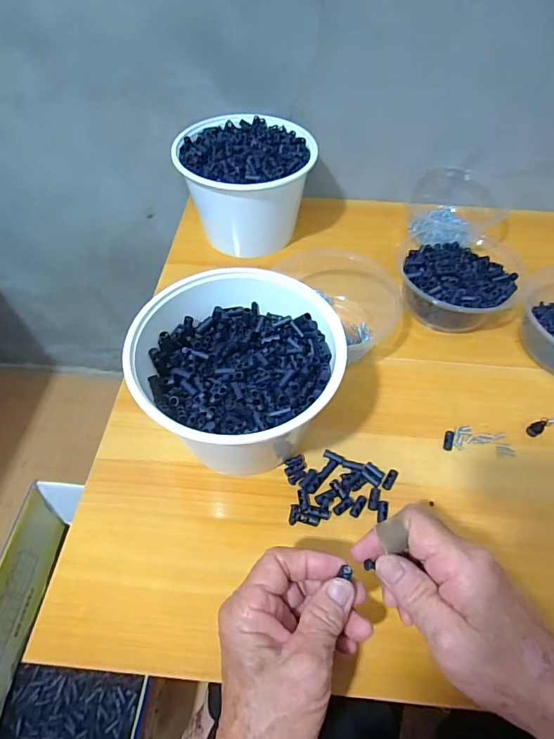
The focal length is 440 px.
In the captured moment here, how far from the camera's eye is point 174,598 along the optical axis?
1.120ft

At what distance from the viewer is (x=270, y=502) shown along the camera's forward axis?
387 millimetres

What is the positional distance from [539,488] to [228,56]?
0.576m

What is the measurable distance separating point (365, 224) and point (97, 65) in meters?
0.388

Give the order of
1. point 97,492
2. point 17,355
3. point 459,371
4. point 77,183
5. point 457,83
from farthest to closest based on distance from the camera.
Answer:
point 17,355
point 77,183
point 457,83
point 459,371
point 97,492

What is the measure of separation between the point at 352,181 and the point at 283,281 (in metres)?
0.339

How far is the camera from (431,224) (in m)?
0.603

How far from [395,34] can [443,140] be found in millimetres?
140

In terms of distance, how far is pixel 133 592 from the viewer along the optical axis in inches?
13.40

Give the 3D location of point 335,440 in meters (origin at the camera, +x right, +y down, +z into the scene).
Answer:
(0.055, 0.068, 0.422)

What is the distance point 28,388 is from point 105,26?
0.802 meters

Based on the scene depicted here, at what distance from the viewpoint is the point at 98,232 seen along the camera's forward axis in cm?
76.5

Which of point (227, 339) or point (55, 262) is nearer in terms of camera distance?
point (227, 339)

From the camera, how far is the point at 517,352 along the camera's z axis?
491mm

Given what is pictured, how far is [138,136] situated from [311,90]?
0.240 meters

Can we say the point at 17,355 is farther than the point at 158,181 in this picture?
Yes

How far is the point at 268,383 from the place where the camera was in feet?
1.225

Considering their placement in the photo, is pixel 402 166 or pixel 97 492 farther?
pixel 402 166

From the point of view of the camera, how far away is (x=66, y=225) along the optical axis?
0.759m

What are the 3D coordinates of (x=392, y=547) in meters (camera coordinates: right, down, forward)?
(0.074, 0.115, 0.284)

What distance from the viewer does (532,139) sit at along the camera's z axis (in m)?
0.583

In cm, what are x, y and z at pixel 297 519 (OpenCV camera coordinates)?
(1.7, 12.6, 37.1)

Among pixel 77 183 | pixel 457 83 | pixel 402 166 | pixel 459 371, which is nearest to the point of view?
pixel 459 371
